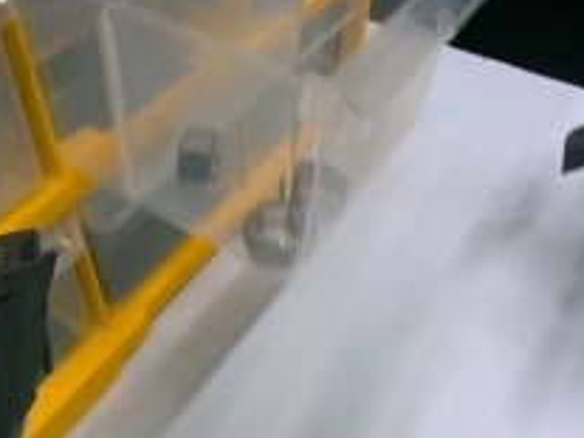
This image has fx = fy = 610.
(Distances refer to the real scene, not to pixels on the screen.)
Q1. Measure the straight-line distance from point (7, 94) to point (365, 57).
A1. 11.8 cm

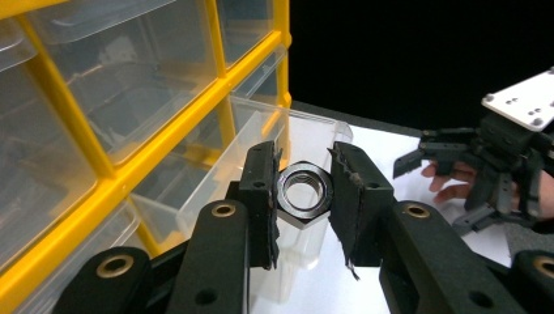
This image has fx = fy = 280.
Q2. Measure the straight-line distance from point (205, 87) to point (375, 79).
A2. 107.2 cm

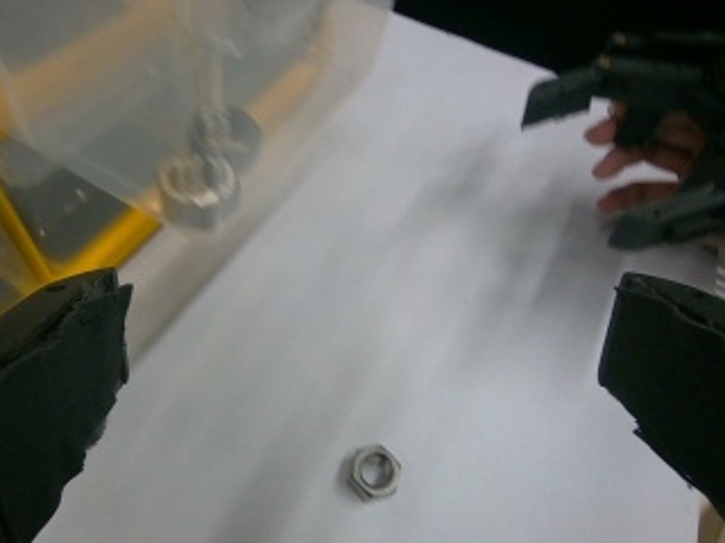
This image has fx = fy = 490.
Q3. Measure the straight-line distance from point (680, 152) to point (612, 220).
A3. 6.5 cm

